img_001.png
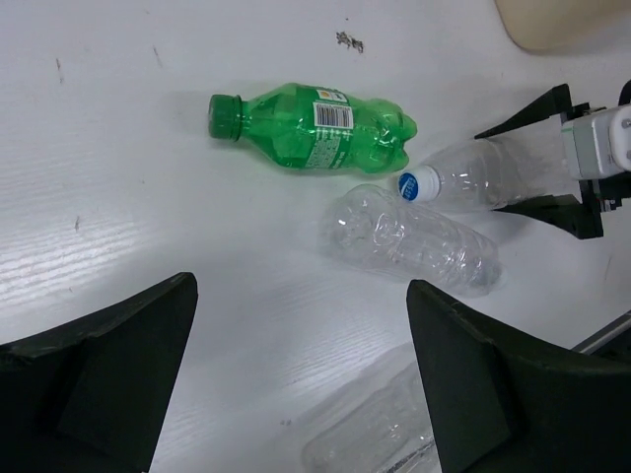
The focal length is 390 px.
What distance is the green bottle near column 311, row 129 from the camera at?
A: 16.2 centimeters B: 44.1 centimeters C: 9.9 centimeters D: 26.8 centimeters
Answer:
D
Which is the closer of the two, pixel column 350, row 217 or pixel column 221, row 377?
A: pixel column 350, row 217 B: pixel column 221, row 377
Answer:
B
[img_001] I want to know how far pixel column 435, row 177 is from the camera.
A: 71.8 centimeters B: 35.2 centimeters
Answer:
B
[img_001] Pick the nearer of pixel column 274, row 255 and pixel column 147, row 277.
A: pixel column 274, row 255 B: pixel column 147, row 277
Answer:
B
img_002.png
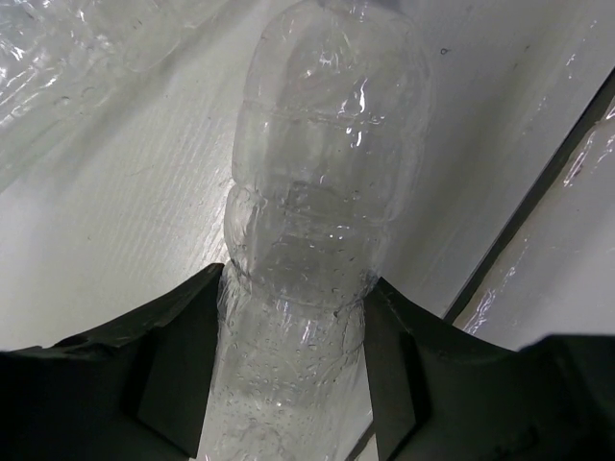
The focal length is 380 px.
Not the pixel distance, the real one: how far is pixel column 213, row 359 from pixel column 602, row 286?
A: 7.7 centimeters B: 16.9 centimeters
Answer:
B
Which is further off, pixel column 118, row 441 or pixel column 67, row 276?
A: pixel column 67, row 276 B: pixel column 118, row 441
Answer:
A
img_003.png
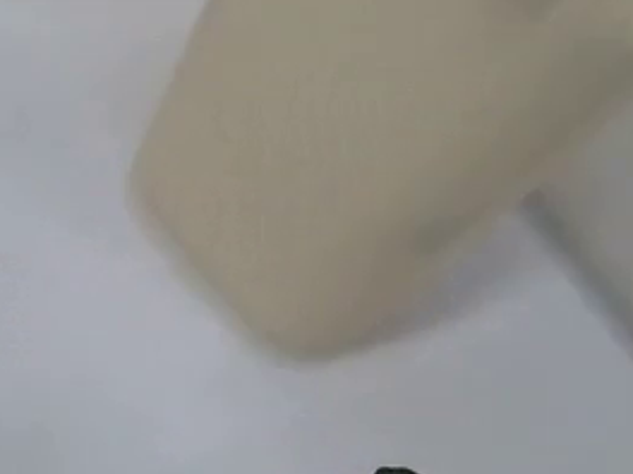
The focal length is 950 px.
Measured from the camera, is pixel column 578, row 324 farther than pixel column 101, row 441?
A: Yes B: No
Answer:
A
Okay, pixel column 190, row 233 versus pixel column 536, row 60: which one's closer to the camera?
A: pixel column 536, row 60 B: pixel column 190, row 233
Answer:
A
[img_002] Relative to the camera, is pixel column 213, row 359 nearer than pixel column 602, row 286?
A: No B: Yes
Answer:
B
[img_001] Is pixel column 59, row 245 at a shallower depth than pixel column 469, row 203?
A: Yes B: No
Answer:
A
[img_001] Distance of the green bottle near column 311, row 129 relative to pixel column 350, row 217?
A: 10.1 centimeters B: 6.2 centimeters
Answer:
A
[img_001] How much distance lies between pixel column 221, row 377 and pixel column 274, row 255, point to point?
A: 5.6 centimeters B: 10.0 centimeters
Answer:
B
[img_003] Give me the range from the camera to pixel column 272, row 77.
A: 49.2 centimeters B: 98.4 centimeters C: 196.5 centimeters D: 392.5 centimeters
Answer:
A
